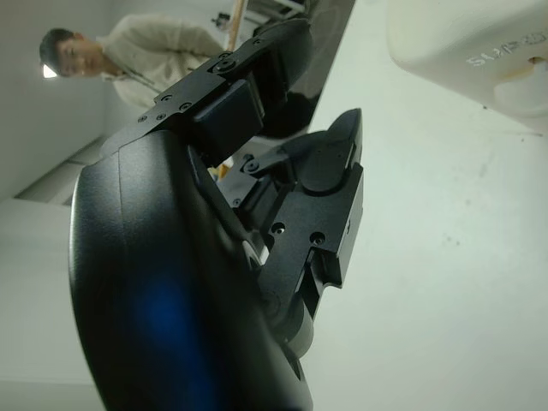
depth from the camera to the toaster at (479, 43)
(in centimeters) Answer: approximately 12.3 cm
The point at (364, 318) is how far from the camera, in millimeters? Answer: approximately 370 mm
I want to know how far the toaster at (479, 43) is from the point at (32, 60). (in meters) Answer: approximately 3.924 m
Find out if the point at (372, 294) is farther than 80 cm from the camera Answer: no
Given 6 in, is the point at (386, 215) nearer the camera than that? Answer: no
